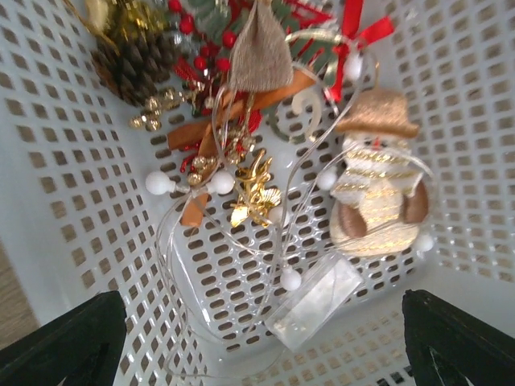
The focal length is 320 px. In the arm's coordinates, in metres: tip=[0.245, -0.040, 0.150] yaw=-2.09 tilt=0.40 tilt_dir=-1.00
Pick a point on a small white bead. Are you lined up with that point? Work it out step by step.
Small white bead: pixel (158, 184)
Where the gripper would land: (227, 230)
Offset right in the picture ~ -0.045 m
Offset up in the picture ~ 0.034 m
Picture right, in the arm's axes = (cos(yaw), sin(yaw)) = (cos(-2.09), sin(-2.09)) = (-0.496, -0.868)
Picture up, in the arm's axes = (-sin(yaw), cos(yaw)) = (0.868, -0.496)
Move = offset right * picture right + offset up * picture up = -0.045 * (-0.496, -0.868) + 0.034 * (0.868, -0.496) = (0.052, 0.022) m
New position = tip + move = (0.245, -0.040) + (0.052, 0.022) = (0.297, -0.018) m
Length of the move = sqrt(0.052**2 + 0.022**2) = 0.056 m
Lined up (within 0.02 m)? 0.056 >= 0.02, so no
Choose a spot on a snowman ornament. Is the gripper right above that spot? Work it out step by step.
Snowman ornament: pixel (381, 205)
Where the gripper would land: (227, 230)
Offset right in the picture ~ 0.115 m
Offset up in the picture ~ 0.015 m
Picture right, in the arm's axes = (cos(yaw), sin(yaw)) = (cos(-2.09), sin(-2.09)) = (-0.496, -0.868)
Picture up, in the arm's axes = (-sin(yaw), cos(yaw)) = (0.868, -0.496)
Move = offset right * picture right + offset up * picture up = 0.115 * (-0.496, -0.868) + 0.015 * (0.868, -0.496) = (-0.044, -0.107) m
New position = tip + move = (0.245, -0.040) + (-0.044, -0.107) = (0.201, -0.147) m
Length of the move = sqrt((-0.044)**2 + (-0.107)**2) = 0.116 m
Lined up (within 0.02 m)? 0.116 >= 0.02, so no
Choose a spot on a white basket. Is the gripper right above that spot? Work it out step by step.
White basket: pixel (65, 157)
Where the gripper would land: (227, 230)
Offset right in the picture ~ -0.078 m
Offset up in the picture ~ 0.050 m
Picture right, in the arm's axes = (cos(yaw), sin(yaw)) = (cos(-2.09), sin(-2.09)) = (-0.496, -0.868)
Picture up, in the arm's axes = (-sin(yaw), cos(yaw)) = (0.868, -0.496)
Move = offset right * picture right + offset up * picture up = -0.078 * (-0.496, -0.868) + 0.050 * (0.868, -0.496) = (0.082, 0.043) m
New position = tip + move = (0.245, -0.040) + (0.082, 0.043) = (0.327, 0.003) m
Length of the move = sqrt(0.082**2 + 0.043**2) = 0.093 m
Lined up (within 0.02 m)? 0.093 >= 0.02, so no
